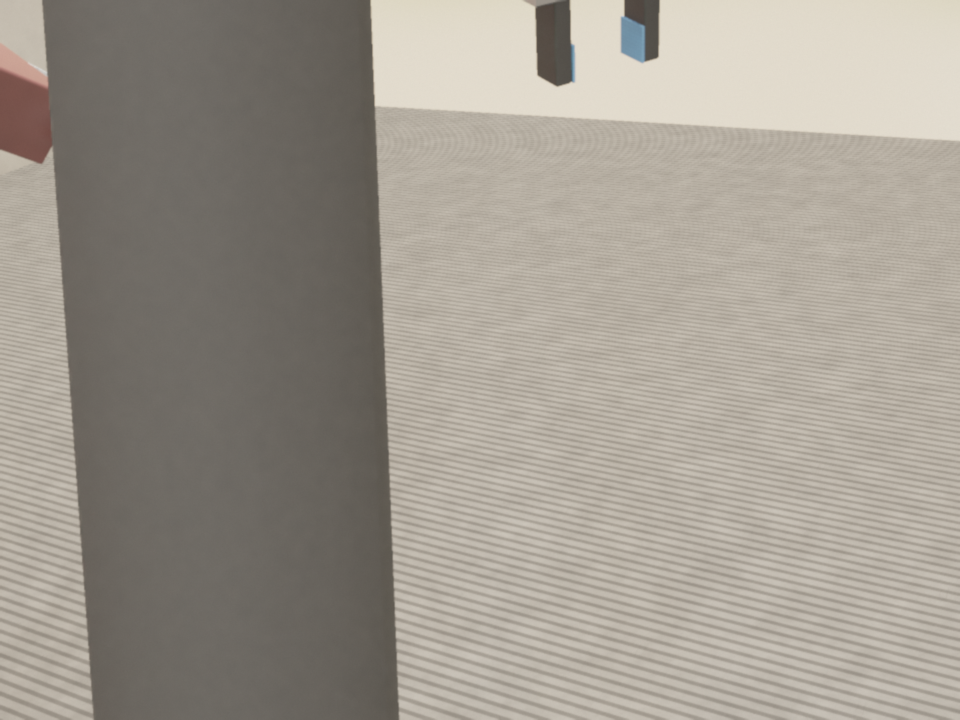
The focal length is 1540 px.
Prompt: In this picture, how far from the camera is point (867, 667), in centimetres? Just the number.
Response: 207

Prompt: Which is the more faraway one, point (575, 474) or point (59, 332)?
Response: point (59, 332)

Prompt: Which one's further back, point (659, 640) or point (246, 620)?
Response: point (659, 640)

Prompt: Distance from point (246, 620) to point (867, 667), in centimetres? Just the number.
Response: 192

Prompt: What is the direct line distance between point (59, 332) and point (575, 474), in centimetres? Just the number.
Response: 154

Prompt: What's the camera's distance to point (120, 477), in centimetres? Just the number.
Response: 27

